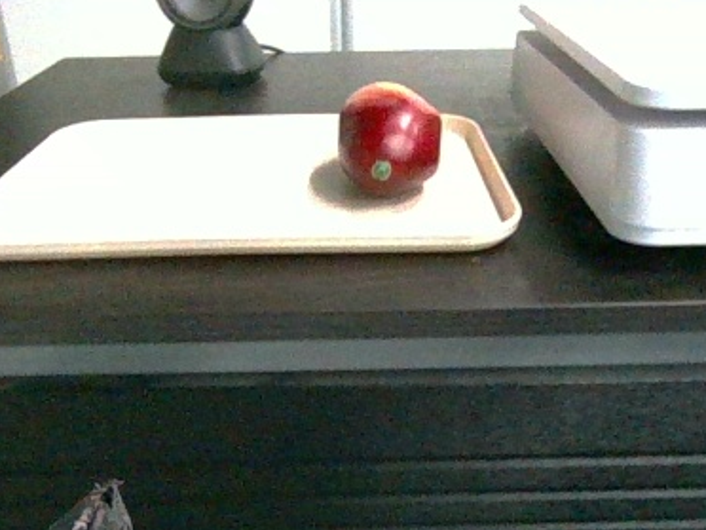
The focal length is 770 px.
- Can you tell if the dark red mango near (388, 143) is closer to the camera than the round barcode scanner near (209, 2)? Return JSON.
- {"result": true}
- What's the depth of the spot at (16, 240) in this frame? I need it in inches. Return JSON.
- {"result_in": 15.6}
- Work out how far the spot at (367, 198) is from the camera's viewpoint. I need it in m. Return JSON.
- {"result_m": 0.458}
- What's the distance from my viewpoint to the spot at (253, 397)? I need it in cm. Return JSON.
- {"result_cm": 35.3}
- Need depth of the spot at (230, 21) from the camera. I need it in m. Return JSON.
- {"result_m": 0.722}
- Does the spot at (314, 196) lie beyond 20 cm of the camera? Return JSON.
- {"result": true}
